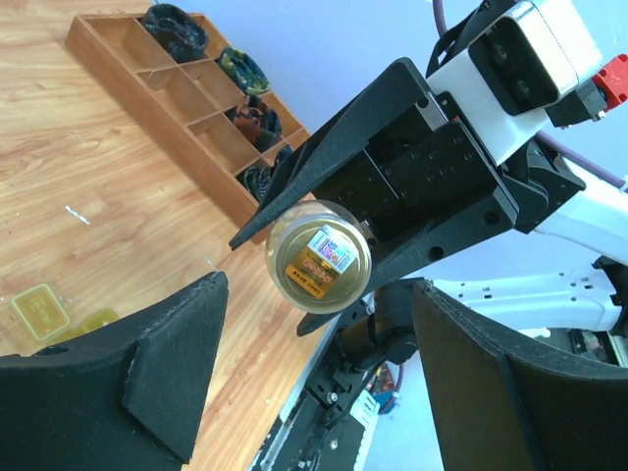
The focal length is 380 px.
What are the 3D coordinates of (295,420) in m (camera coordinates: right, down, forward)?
(-0.027, 0.205, 0.431)

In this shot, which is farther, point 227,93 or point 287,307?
point 227,93

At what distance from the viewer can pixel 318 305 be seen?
154 millimetres

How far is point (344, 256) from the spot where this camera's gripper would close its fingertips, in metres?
0.016

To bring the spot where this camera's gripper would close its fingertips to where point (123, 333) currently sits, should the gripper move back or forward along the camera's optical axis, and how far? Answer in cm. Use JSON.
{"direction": "back", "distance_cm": 6.2}

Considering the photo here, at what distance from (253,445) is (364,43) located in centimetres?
61.7

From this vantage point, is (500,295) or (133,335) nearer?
(133,335)

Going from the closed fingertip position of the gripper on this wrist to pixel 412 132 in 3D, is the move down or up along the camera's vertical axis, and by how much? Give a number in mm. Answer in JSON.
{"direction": "up", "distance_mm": 76}

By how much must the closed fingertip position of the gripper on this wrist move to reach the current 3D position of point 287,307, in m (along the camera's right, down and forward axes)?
(-0.042, 0.073, 0.362)

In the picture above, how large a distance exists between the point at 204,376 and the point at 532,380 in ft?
0.321

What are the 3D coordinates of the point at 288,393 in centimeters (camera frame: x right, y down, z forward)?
(-3.6, 18.0, 44.3)

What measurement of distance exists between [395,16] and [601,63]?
1.776 ft

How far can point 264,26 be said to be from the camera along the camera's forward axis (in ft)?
2.278

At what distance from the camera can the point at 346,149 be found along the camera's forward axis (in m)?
0.189

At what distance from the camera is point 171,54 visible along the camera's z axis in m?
0.531

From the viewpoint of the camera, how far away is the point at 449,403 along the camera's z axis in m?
0.103

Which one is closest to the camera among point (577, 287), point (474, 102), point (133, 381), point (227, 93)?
point (133, 381)

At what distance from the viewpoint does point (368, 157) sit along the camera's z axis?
21.6cm

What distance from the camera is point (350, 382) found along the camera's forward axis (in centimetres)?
50.2

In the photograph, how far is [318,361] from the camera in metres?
0.491

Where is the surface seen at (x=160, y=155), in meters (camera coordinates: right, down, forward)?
(-0.206, -0.107, 0.491)

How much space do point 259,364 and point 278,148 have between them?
32.8 cm

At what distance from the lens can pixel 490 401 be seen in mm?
79

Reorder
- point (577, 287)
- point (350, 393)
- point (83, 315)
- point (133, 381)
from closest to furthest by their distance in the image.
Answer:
point (133, 381) → point (83, 315) → point (577, 287) → point (350, 393)

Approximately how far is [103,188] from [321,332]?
322 mm

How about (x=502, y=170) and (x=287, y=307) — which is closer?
(x=502, y=170)

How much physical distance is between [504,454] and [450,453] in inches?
1.26
